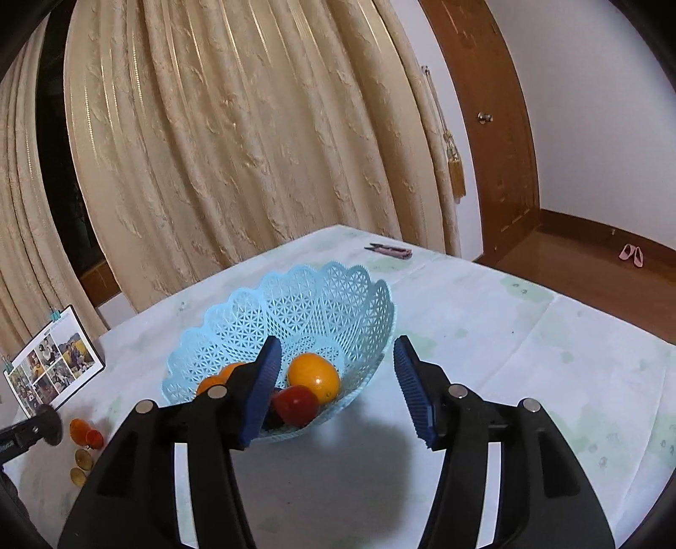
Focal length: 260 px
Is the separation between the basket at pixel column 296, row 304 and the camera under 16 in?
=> Yes
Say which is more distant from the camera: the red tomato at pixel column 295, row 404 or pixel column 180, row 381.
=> Pixel column 180, row 381
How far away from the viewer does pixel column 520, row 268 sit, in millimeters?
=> 1412 mm
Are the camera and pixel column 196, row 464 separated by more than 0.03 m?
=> Yes
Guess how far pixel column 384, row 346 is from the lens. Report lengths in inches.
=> 6.4 in
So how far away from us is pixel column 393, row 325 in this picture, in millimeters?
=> 164 mm
